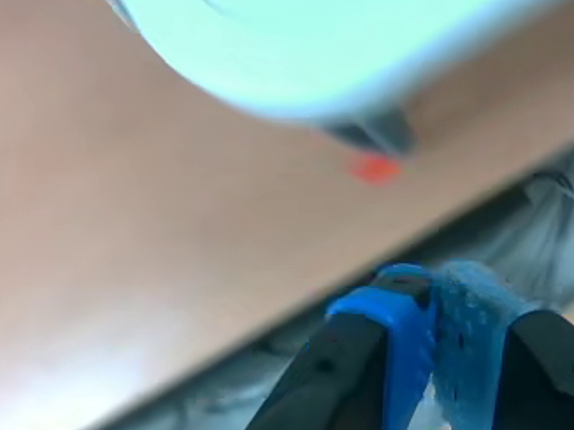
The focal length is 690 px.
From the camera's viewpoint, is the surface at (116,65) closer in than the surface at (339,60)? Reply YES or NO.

NO

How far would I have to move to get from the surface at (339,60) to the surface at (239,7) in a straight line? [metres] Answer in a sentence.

The distance of the surface at (339,60) from the surface at (239,7) is about 0.035 m.

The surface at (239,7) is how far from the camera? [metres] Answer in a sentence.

The surface at (239,7) is at a depth of 0.215 m.

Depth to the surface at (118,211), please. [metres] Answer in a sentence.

The surface at (118,211) sits 0.469 m from the camera.

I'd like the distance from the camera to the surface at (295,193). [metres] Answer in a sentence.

The surface at (295,193) appears at a camera distance of 0.430 m.

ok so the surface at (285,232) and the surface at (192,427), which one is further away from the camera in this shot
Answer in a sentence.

Checking the surface at (285,232) against the surface at (192,427), the farther from the camera turns out to be the surface at (192,427).

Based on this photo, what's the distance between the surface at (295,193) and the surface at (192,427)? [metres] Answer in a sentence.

Measured in 3D, the distance from the surface at (295,193) to the surface at (192,427) is 0.863 m.

